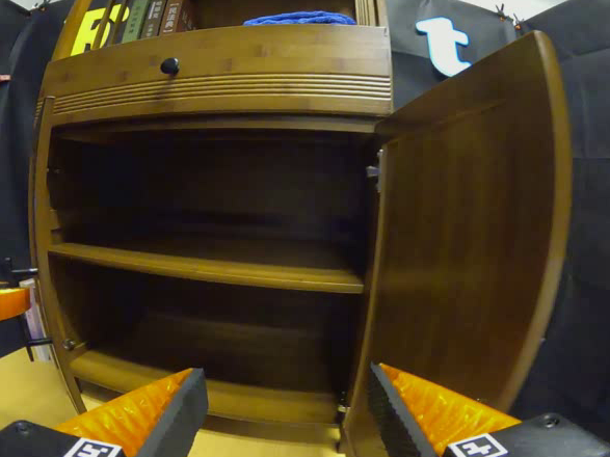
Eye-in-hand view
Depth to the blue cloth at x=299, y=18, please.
It's 45.9 centimeters away.

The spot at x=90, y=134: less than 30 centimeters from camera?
No

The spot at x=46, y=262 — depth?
Roughly 47.8 centimeters.

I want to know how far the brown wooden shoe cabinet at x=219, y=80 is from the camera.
Somewhere near 39.5 centimeters.

